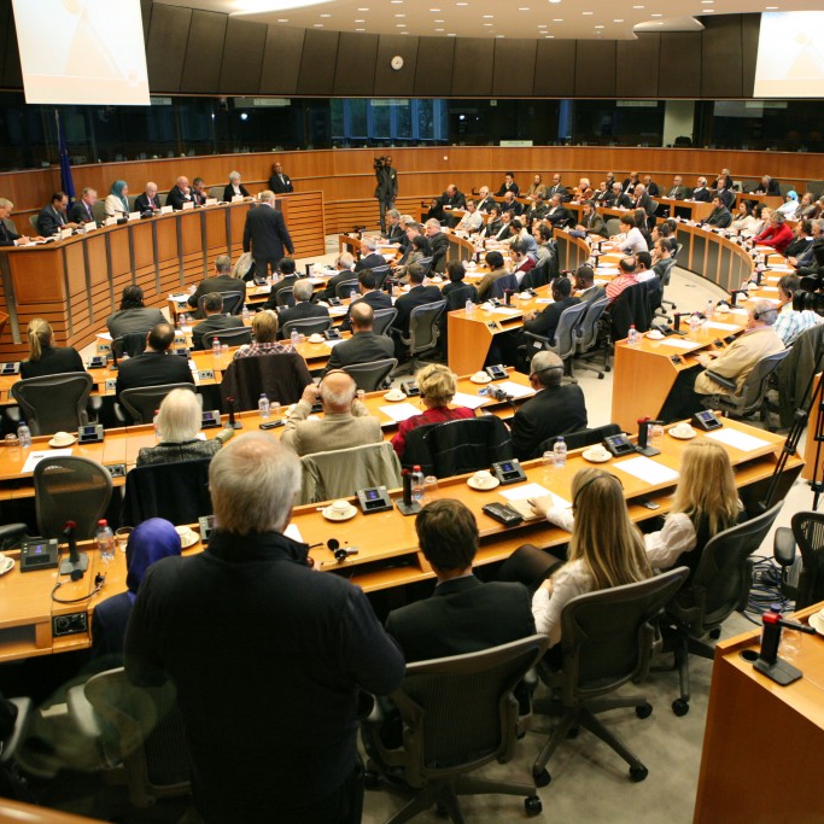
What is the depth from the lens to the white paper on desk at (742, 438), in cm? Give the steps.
Opposite edges: (705, 436), (771, 443)
Physical size across the view ≈ 39.2 cm
Apparent size = √((771 − 705)² + (443 − 436)²) = 66 px
Focal length ≈ 820 px
Distance from the camera = focal length × physical size / apparent size = 820 × 39.2 / 66 = 487.0 cm
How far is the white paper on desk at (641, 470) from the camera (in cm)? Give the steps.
Opposite edges: (623, 459), (673, 482)
Physical size across the view ≈ 30.0 cm
Apparent size = √((673 − 623)² + (482 − 459)²) = 55 px
Distance from the camera = focal length × physical size / apparent size = 820 × 30.0 / 55 = 447.3 cm
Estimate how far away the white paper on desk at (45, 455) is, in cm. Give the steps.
Opposite edges: (20, 471), (72, 449)
Physical size across the view ≈ 32.5 cm
Apparent size = √((72 − 20)² + (471 − 449)²) = 56 px
Distance from the camera = focal length × physical size / apparent size = 820 × 32.5 / 56 = 475.9 cm
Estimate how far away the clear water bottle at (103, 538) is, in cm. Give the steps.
Opposite edges: (101, 518), (108, 564)
Physical size across the view ≈ 20.6 cm
Apparent size = √((108 − 101)² + (564 − 518)²) = 47 px
Distance from the camera = focal length × physical size / apparent size = 820 × 20.6 / 47 = 359.4 cm
